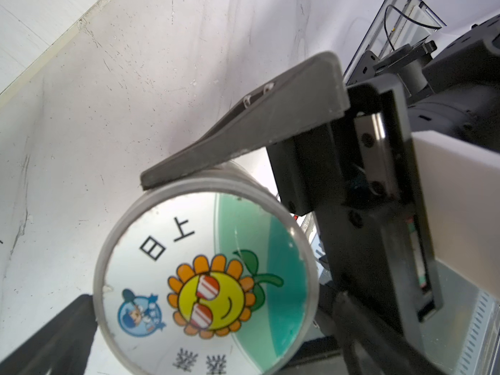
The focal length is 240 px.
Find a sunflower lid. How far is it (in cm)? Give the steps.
Location: (208, 277)
Endpoints: (95, 290), (316, 290)
Size in pixels = 316 − 95 = 221 px
Actual size ≈ 8.2 cm
Depth = focal length × actual size / size in pixels = 240 × 8.2 / 221 = 8.9 cm
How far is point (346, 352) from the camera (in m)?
0.090
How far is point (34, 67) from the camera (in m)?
0.278
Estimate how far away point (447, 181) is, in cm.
9.0
